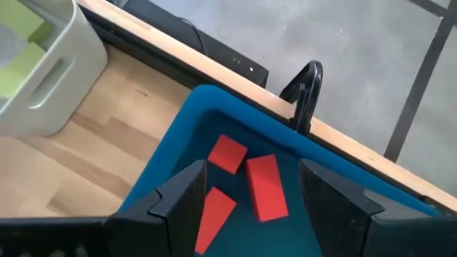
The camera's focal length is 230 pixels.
longest dimension the red block at (267, 193)

6.0cm

Find the true width of the orange block at (227, 153).

3.2cm

